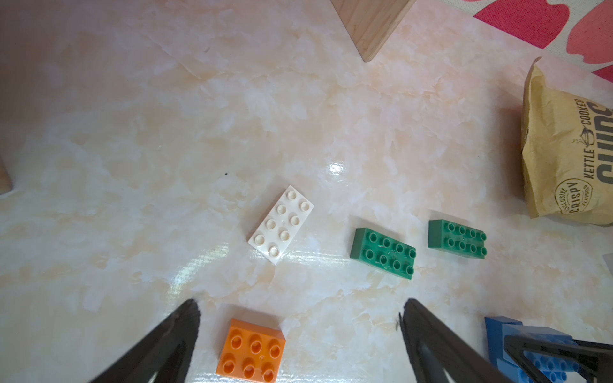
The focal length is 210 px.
Q1. How far is the orange brick at x=252, y=351 laterally from where the fingertips are?
A1. 0.041 m to the left

Q2. How much higher or lower than the tool line is the orange brick at x=252, y=351, as seen by the wrist camera?
A2. 0.099 m down

Q3. What forward advance puts the fingertips level with the orange brick at x=252, y=351?
A3. 0.035 m

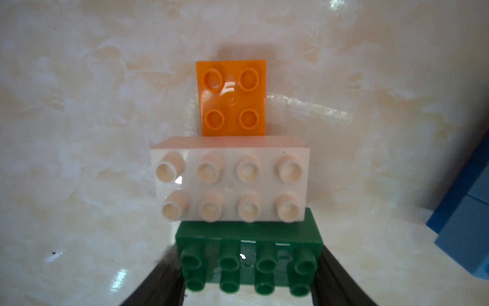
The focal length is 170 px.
Q4. How far is the orange brick laterally from where the fingertips are?
A4. 0.007 m to the left

Q5. How much higher or lower than the tool line is the orange brick, as seen by the wrist camera?
A5. 0.073 m up

Q6. What forward advance puts the fingertips level with the orange brick?
A6. 0.015 m

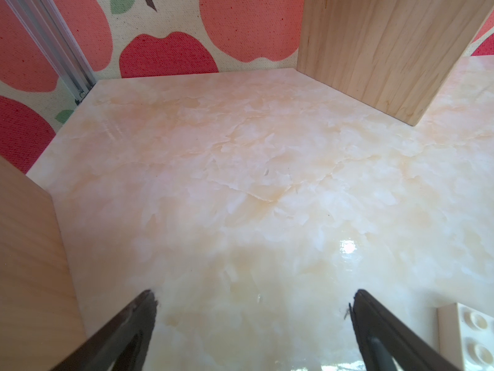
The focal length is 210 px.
Q7. How far is the white brick at x=482, y=340 laterally from where the fingertips are?
A7. 0.130 m to the right

Q8. How much higher or lower than the tool line is the white brick at x=482, y=340, as seen by the wrist camera?
A8. 0.041 m down

Q9. What forward advance puts the fingertips level with the white brick at x=482, y=340?
A9. 0.005 m

